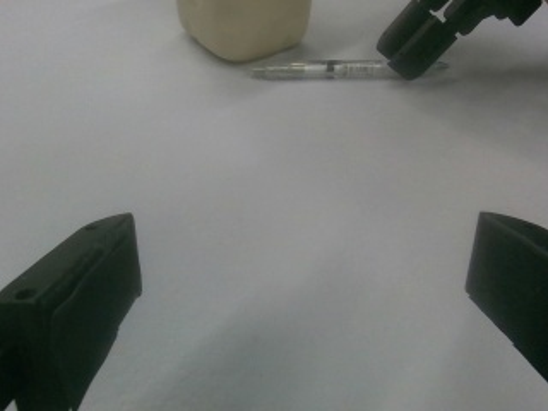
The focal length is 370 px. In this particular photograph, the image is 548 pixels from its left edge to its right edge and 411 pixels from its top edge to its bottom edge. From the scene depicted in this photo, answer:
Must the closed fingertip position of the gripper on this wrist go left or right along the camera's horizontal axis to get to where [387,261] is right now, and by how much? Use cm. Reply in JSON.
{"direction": "right", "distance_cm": 4.3}

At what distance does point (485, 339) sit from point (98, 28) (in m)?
0.33

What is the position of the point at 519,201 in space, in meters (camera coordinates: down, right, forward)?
(-0.002, 0.130, 0.197)

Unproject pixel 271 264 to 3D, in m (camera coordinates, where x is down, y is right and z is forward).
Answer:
(0.026, -0.001, 0.162)

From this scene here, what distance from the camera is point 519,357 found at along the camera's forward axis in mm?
143

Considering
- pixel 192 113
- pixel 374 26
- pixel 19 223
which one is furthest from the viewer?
pixel 374 26

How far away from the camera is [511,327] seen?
0.267 ft

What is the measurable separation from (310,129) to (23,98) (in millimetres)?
179

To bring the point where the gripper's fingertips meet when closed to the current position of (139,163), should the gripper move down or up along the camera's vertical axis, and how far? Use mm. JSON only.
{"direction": "up", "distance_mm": 30}

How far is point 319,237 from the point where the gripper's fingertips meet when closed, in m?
0.06

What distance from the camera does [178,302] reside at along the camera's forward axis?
0.15m

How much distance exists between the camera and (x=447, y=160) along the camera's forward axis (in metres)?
0.21

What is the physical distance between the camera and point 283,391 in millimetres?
129

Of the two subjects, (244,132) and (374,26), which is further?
(374,26)

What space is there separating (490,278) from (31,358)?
0.311 feet

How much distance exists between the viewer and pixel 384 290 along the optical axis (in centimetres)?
15.8

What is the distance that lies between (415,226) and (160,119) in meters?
0.16

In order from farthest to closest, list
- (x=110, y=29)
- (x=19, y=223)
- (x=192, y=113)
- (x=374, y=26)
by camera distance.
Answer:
(x=374, y=26)
(x=110, y=29)
(x=192, y=113)
(x=19, y=223)

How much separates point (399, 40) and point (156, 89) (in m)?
0.17

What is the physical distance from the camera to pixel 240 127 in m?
0.22

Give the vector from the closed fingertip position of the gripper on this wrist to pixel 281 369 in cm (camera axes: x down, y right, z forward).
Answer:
(5.1, -0.5, 2.0)

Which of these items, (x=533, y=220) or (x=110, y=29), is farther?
(x=110, y=29)

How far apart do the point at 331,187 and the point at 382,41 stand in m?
0.14

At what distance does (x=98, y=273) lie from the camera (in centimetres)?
7.4

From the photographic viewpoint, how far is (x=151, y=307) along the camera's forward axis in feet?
0.48

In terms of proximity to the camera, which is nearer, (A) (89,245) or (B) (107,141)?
(A) (89,245)

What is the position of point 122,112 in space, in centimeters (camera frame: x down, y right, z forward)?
(-5.7, -9.2, 22.4)
